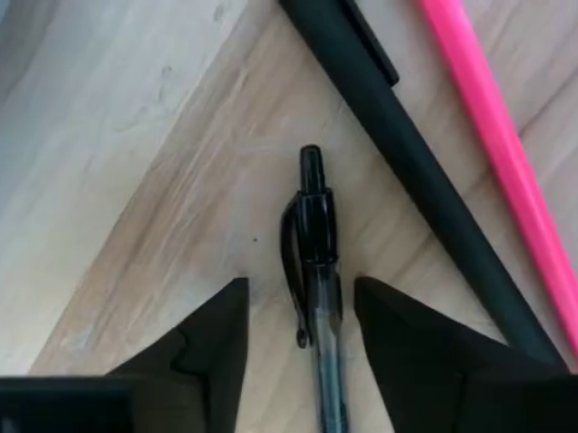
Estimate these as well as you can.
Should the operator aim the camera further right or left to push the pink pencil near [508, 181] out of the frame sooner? left
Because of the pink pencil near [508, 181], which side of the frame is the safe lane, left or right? left
